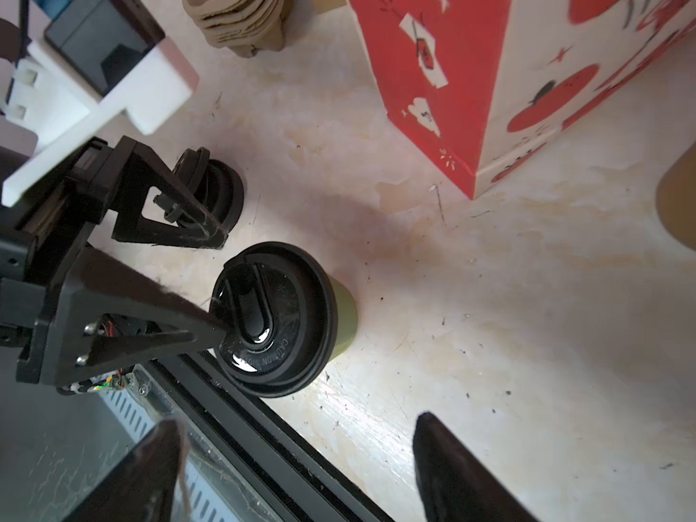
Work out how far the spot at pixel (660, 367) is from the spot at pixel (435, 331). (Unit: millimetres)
126 millimetres or so.
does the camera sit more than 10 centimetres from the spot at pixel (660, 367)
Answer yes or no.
yes
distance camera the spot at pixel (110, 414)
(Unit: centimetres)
About 35.8 centimetres from the camera.
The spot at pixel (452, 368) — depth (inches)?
Estimated at 10.4 inches.
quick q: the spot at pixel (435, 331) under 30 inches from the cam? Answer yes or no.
yes
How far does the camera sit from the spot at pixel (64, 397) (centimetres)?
Maybe 38.8 centimetres.
